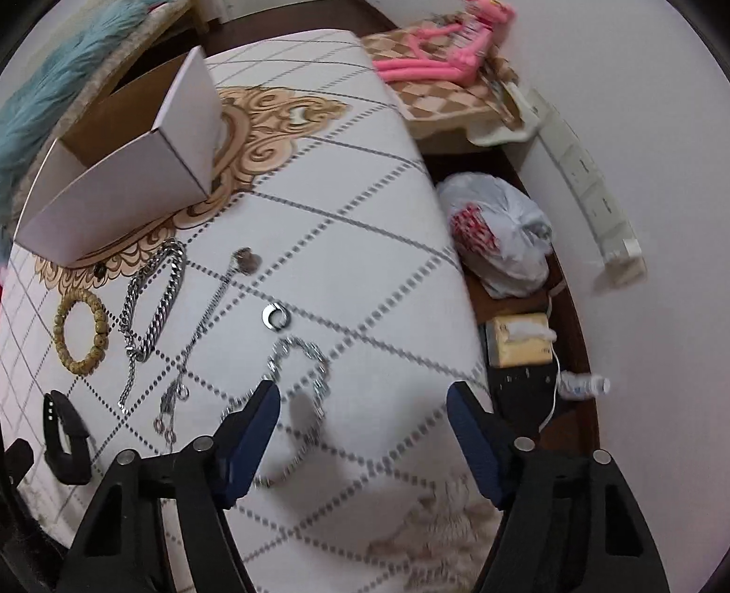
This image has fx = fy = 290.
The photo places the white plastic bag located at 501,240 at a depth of 45.8cm.
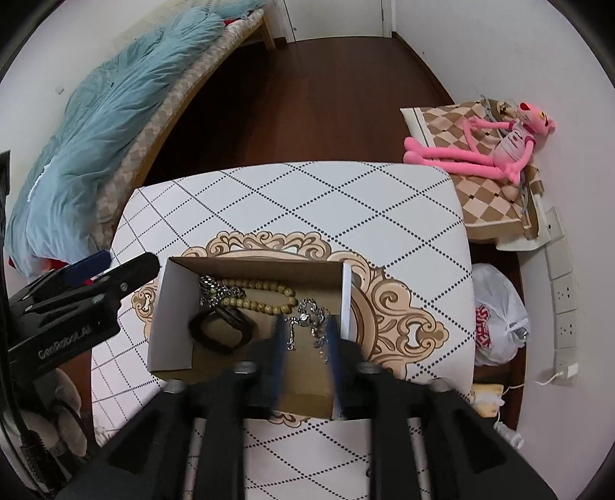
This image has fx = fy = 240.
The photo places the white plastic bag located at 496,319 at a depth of 41.7cm.
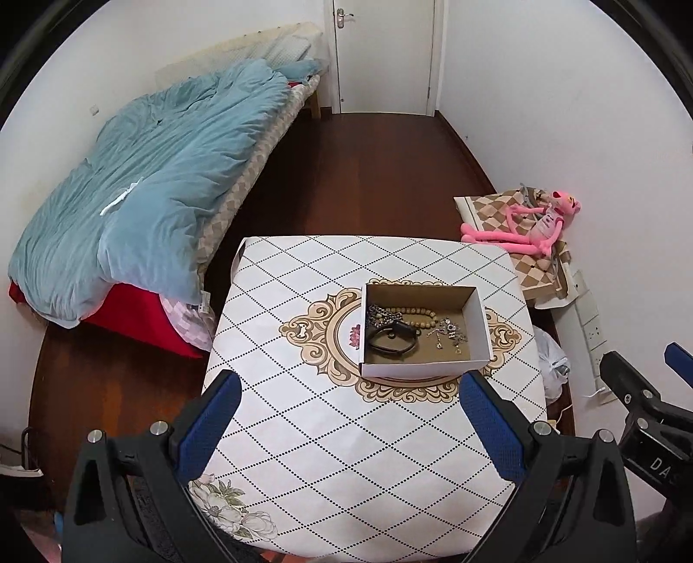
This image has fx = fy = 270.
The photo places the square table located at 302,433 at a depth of 34.2cm.
